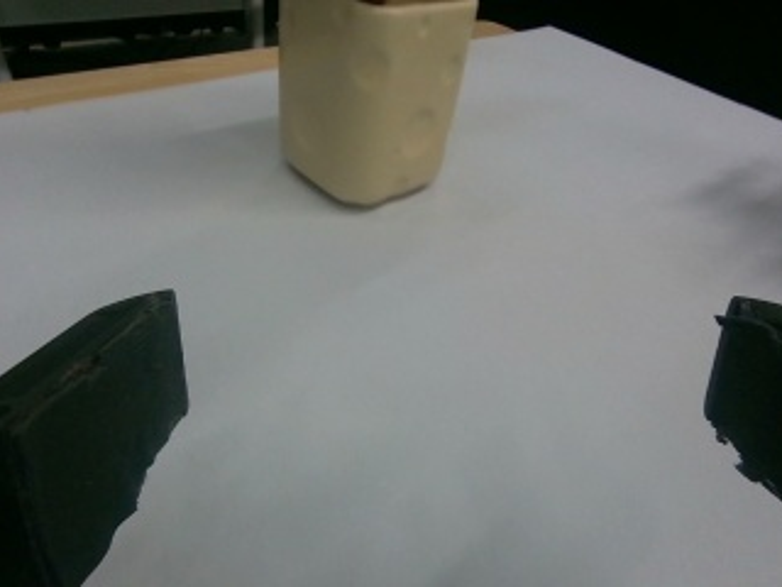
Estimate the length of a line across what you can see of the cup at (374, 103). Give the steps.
True size ≈ 10.0 cm
Endpoints: (279, 103), (455, 103)
Size in the image = 455 − 279 = 176 px
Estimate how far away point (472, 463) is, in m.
0.202
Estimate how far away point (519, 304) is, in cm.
27.3
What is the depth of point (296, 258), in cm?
27.5
